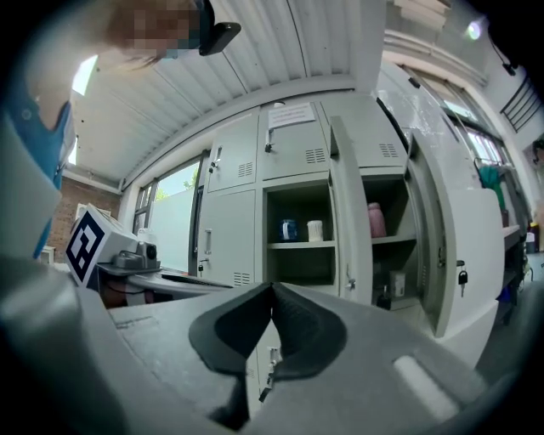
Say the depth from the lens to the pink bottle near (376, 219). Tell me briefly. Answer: It's 403 mm away.
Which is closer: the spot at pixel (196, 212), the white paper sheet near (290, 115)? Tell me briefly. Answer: That would be the white paper sheet near (290, 115).
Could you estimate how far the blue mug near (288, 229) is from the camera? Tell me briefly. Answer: I'd say 483 mm.
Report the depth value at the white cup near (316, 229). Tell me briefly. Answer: The camera is 457 mm from the white cup near (316, 229).
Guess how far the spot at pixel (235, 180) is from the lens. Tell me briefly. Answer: It's roughly 538 mm from the lens.
